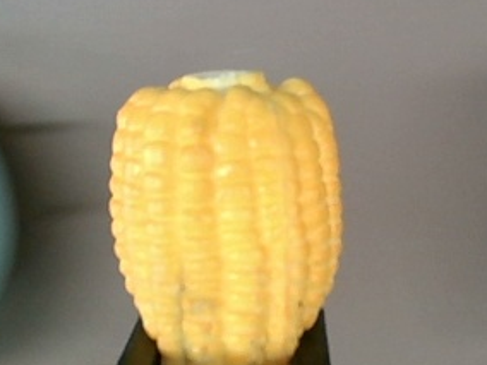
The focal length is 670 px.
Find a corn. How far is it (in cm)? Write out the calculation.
Position in the image: (225, 208)
Edge pixels: (129, 292), (328, 292)
Size in pixels = 328 - 129 = 199 px
Physical size ≈ 4.1 cm
Distance from the camera = focal length · physical size / size in pixels = 670 · 4.1 / 199 = 13.8 cm
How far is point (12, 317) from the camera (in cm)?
52.7
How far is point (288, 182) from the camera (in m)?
0.132
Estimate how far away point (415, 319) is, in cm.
45.8
